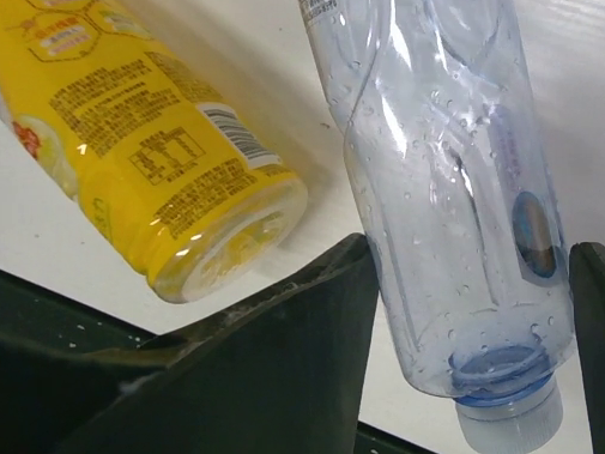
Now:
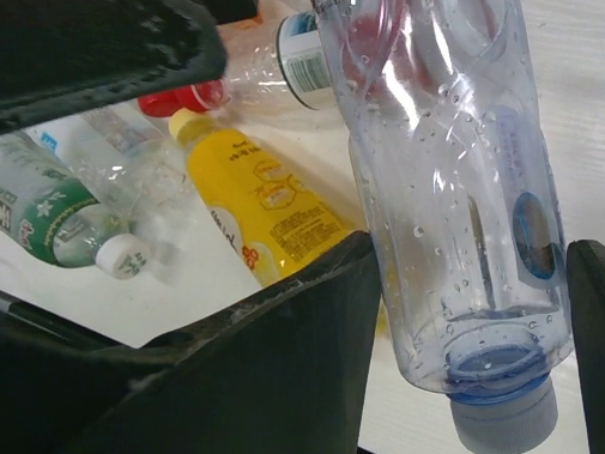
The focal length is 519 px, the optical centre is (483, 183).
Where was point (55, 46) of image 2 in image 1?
moved
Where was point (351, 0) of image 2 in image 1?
moved
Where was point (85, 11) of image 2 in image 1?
moved
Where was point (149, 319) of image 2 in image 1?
out of view
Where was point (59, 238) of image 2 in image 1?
out of view
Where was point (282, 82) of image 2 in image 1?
out of view
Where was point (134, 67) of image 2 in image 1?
moved
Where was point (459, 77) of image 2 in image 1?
moved
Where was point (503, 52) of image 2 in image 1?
moved
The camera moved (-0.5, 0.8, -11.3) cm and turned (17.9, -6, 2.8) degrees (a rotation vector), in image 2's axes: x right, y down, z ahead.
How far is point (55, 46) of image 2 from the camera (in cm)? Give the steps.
Same point in image 1: it moved, so can't triangulate
Estimated depth ≈ 8.5 cm
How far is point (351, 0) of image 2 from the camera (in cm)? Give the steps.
Same point in image 1: it moved, so can't triangulate
Estimated depth ≈ 11.9 cm
